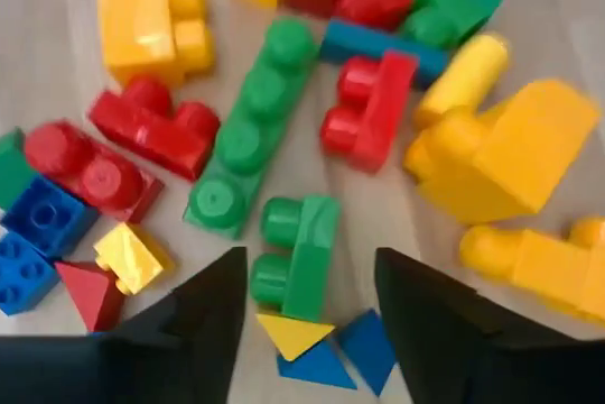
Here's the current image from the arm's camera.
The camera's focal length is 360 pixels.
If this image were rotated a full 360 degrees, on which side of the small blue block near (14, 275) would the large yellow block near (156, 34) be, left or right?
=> right
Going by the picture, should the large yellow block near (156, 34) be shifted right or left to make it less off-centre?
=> right
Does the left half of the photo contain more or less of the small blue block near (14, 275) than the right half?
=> more
